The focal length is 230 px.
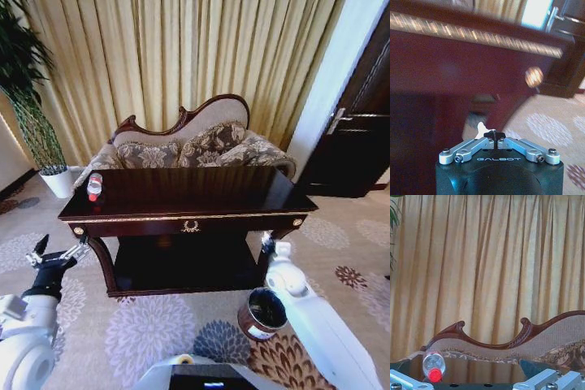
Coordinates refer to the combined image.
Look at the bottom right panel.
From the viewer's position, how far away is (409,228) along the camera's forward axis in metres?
2.610

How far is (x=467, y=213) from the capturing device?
267.0 centimetres

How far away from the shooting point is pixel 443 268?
2611 millimetres

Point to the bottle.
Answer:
[434,366]

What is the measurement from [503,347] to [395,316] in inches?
50.32

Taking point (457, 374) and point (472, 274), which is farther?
point (472, 274)

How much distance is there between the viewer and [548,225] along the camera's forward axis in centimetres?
274.4

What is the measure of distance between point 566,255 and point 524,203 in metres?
0.737

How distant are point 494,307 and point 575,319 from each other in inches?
33.21

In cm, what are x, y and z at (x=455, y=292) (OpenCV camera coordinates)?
(-35.6, -0.3, 260.1)

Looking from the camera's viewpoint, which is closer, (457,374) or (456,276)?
(457,374)

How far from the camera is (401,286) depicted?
2550 millimetres

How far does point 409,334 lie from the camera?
252.7 cm

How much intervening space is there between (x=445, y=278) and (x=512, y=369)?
1932 millimetres

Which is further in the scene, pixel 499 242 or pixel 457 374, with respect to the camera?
pixel 499 242

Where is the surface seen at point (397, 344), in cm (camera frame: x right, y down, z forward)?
(-101.7, 58.4, 249.4)

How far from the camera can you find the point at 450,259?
262.5cm

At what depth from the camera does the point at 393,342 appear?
8.109 feet
